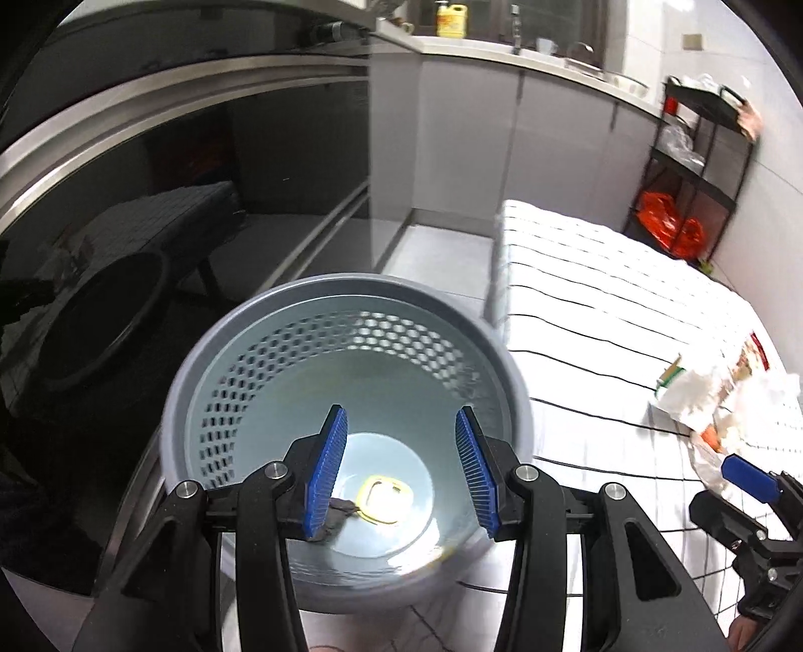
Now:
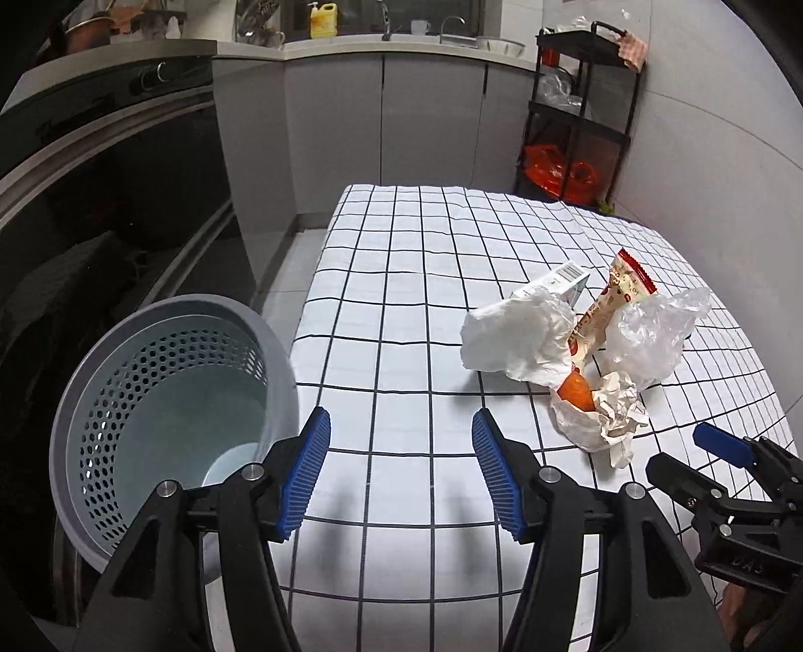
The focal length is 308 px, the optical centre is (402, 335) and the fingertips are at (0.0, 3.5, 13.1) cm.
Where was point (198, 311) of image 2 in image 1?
[398, 297]
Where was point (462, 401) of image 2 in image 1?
[640, 433]
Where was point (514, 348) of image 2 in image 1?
[690, 398]
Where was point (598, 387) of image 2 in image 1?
[723, 437]
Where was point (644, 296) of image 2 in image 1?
[762, 372]
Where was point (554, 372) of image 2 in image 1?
[699, 420]
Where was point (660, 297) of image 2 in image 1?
[770, 375]
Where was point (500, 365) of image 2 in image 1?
[675, 408]
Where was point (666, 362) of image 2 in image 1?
[763, 429]
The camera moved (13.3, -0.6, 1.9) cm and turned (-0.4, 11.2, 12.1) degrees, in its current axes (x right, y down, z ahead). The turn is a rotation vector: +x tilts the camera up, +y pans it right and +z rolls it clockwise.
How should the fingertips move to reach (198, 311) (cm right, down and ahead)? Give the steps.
Same point in image 1: (398, 297)
Lens distortion: too large to triangulate
Estimated depth ≈ 25.3 cm
Right of the camera ≈ -19.9 cm
Down from the camera ≈ -2.4 cm
From the fingertips = (right, down, depth) - fingertips = (-19.9, -2.4, 25.3) - (0.0, 3.5, 13.1) = (-19.9, -5.9, 12.2) cm
Between the fingers? no
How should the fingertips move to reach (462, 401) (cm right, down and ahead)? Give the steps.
Same point in image 1: (640, 433)
Lens distortion: too large to triangulate
Estimated depth ≈ 21.5 cm
Right of the camera = (x - centre x) · depth / focal length = (462 - 402) · 21.5 / 308 = 4.2 cm
Down from the camera = (y - centre y) · depth / focal length = (401 - 335) · 21.5 / 308 = 4.6 cm
From the fingertips = (right, down, depth) - fingertips = (4.2, 4.6, 21.5) - (0.0, 3.5, 13.1) = (4.2, 1.1, 8.4) cm
Between the fingers? no
